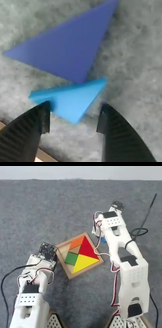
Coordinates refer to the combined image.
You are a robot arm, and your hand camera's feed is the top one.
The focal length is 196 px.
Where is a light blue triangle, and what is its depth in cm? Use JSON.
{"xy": [71, 97], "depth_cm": 12.0}
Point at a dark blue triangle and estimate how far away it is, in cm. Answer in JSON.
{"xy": [68, 45], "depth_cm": 10.9}
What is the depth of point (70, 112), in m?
0.124
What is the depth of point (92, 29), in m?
0.105
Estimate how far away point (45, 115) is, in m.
0.114
